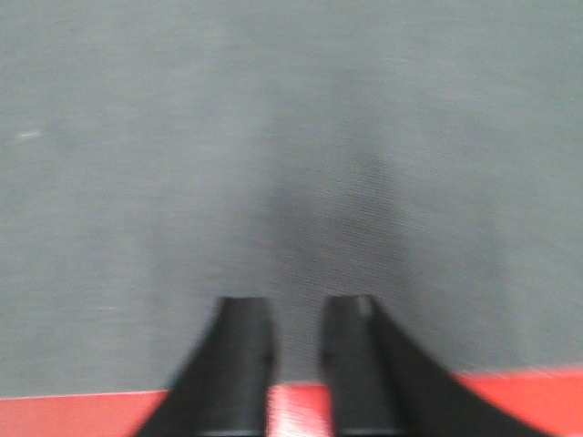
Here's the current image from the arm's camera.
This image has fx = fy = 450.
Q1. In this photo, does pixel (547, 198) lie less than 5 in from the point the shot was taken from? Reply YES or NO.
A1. NO.

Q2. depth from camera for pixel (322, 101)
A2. 9.5 in.

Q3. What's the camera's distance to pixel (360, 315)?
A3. 4.0 in.

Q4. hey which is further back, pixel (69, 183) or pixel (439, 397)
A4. Pixel (69, 183).

